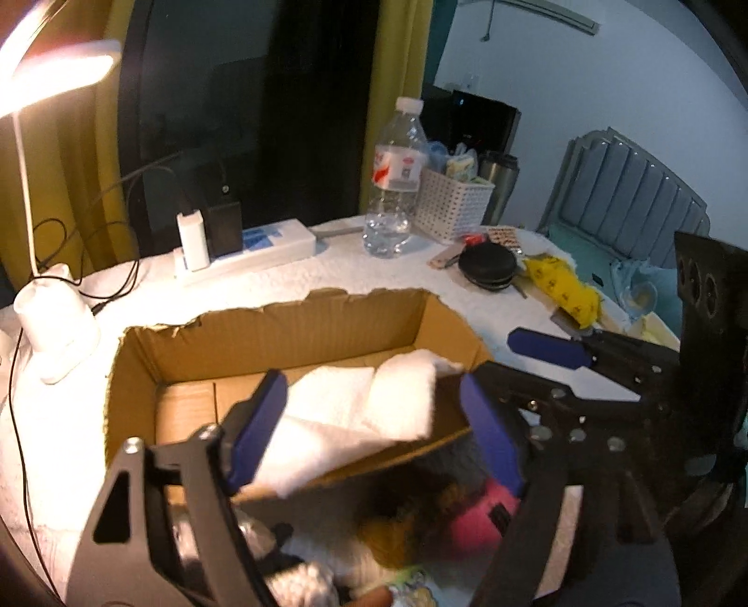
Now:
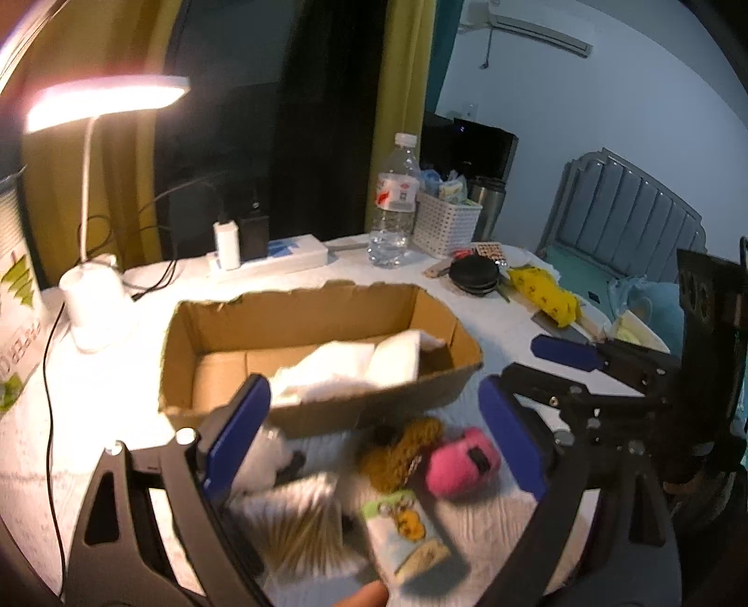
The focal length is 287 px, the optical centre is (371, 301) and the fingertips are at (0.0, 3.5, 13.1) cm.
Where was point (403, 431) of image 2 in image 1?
[412, 501]
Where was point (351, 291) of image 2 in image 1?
[343, 303]
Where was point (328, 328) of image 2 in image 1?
[316, 347]
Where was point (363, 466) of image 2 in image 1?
[364, 537]
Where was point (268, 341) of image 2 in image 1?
[241, 367]
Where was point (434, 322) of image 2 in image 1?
[449, 338]
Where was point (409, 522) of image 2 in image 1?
[420, 600]
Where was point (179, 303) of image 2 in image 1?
[126, 331]
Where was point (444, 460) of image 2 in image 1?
[462, 528]
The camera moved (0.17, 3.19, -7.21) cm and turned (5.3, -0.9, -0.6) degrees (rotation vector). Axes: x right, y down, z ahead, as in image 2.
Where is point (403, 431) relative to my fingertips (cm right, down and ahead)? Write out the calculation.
In image 1: (412, 501)
Lens distortion: too large to triangulate
Depth by eye ≈ 20.0 cm
Right of the camera ≈ 2.4 cm
Down from the camera ≈ 9.8 cm
From the fingertips = (right, down, depth) − fingertips = (2.4, 9.8, 20.0) − (0.0, 3.5, 13.1) = (2.4, 6.3, 6.9) cm
Between the fingers? no
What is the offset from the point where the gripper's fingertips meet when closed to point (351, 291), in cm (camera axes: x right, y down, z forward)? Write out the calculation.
In image 1: (343, 303)
Lens distortion: small
With the camera's turn undone = (343, 303) rotated by (-5.3, 0.9, 0.6) degrees = (347, 329)
Shift in y = 329 − 291 = 38 px
Pixels from centre = 329 − 301 = 28 px
Depth = (focal length × move down − pixels from centre × move ahead) / shift = (287 × 3.19 − 28 × (-7.21)) / 38 = (915.53 − (-201.88)) / 38 = 1117.41 / 38 = 29.4 cm
Right of the camera = (x − centre x) × depth / focal length = (351 − 371) × 29.4 / 287 = -2.0 cm
Down from the camera = (y − centre y) × depth / focal length = (291 − 301) × 29.4 / 287 = -1.0 cm
From the fingertips = (right, down, depth) − fingertips = (-2.0, -1.0, 29.4) − (0.0, 3.5, 13.1) = (-2.0, -4.5, 16.3) cm
Between the fingers? no
